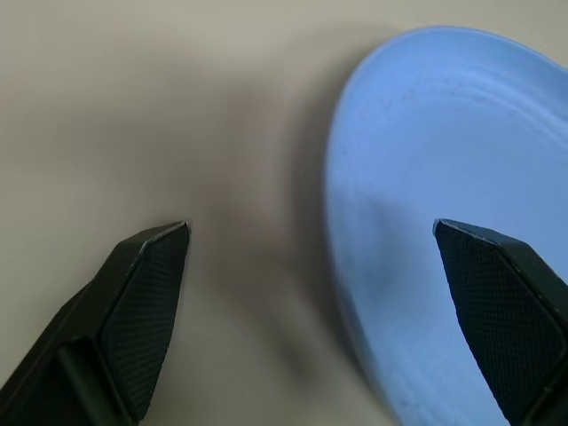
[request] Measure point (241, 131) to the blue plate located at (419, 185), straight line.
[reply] roughly 68mm
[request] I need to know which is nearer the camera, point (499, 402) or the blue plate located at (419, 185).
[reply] point (499, 402)
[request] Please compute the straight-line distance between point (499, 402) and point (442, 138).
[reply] roughly 110mm
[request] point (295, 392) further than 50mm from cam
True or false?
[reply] true
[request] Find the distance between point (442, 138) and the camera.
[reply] roughly 152mm
